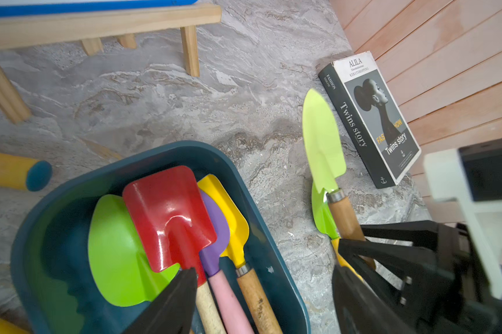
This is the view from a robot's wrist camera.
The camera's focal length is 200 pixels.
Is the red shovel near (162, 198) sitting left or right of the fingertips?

left

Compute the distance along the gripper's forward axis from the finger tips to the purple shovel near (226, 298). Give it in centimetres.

6.5 centimetres

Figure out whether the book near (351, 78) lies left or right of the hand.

right

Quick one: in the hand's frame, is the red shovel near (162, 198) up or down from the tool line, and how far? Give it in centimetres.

down 2.9 centimetres

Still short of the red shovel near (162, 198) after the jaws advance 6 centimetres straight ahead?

yes

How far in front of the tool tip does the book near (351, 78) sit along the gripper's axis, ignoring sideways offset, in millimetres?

389 millimetres

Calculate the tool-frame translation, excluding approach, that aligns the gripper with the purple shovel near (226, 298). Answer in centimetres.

left 4.1 centimetres, then down 12.8 centimetres

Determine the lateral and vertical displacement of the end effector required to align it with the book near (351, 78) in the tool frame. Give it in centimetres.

right 18.8 centimetres, then up 5.3 centimetres

